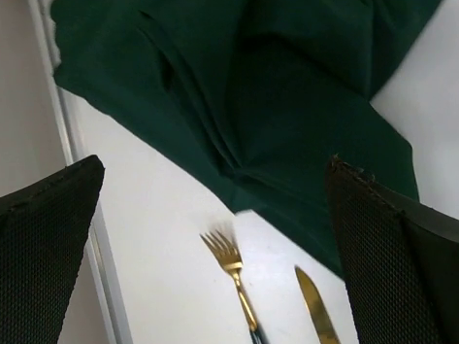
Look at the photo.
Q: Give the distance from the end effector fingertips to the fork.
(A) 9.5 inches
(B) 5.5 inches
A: (A)
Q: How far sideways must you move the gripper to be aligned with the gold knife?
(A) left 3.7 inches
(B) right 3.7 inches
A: (B)
